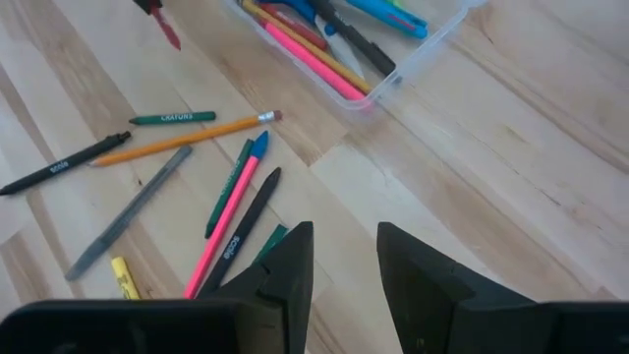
<question>Pulling a string tight with the pink pen near (258, 150) as the anchor and the black Scale pen near (114, 141) as the far end, which way does it stretch in the image, right or left?</question>
<answer>Left</answer>
<question>If the arm on the image's left takes whichever of the two is further left, which does it take, the pink pen near (258, 150) or the black Scale pen near (114, 141)?</question>
<answer>The black Scale pen</answer>
